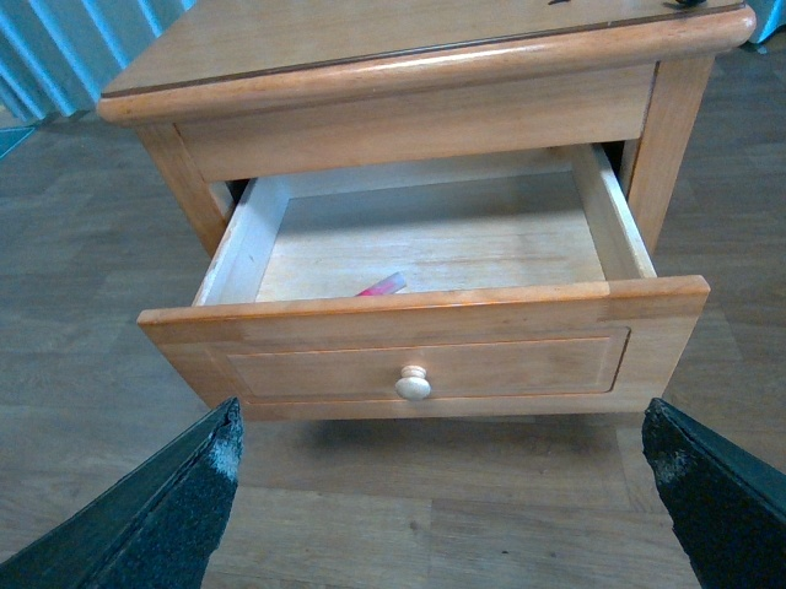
tool tip to the open honey-coloured wooden drawer @ (528, 356): 24.7 cm
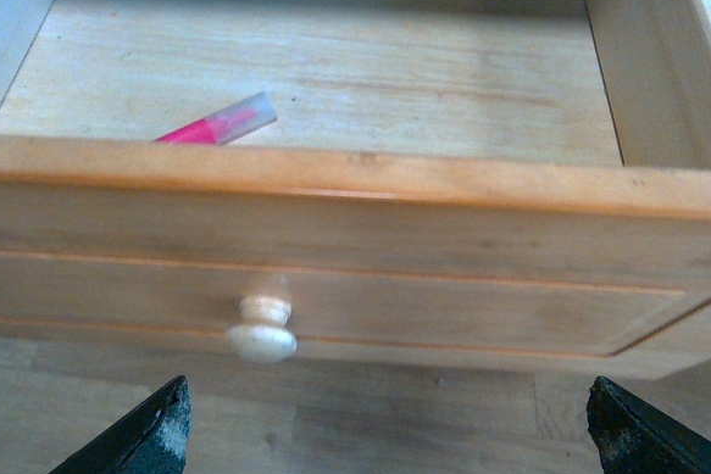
tool tip to the drawer @ (354, 177): 4.7 cm
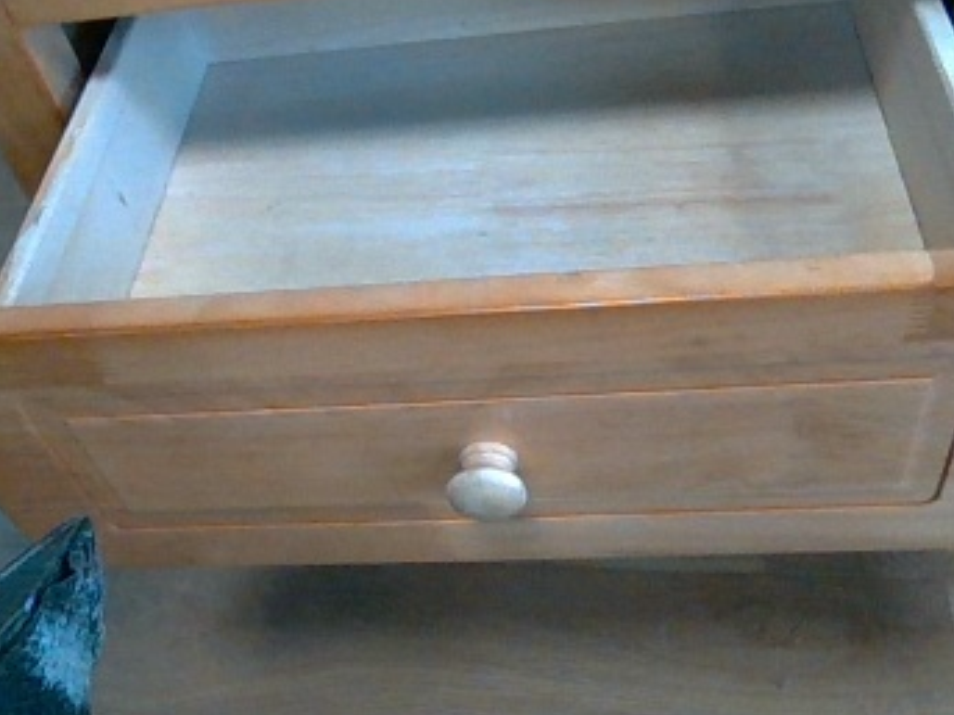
tool tip to the drawer @ (666, 429): 24.4 cm
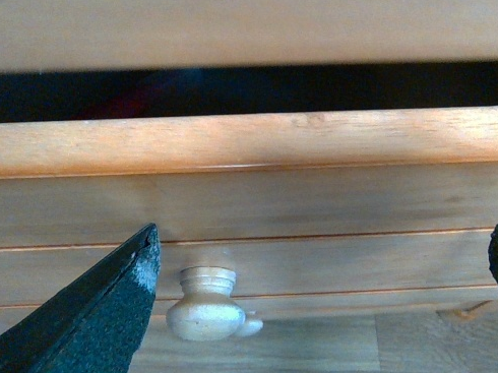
tool tip to the knob @ (206, 305): 3.9 cm
